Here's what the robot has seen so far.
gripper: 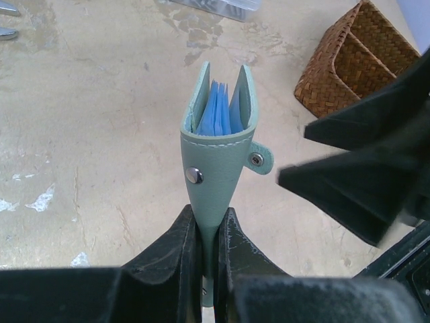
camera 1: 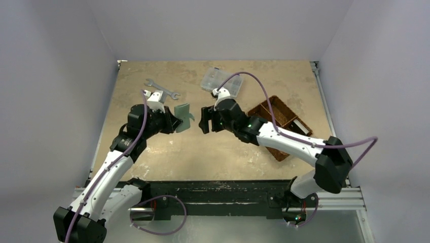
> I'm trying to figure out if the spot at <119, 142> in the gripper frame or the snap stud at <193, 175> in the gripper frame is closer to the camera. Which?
The snap stud at <193, 175> in the gripper frame.
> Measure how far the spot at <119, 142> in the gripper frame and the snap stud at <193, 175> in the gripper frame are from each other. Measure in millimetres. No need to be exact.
250 mm.
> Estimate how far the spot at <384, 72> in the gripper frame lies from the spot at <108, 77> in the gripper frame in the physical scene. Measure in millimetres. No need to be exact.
405 mm.
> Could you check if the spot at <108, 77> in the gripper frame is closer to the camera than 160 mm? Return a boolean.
False
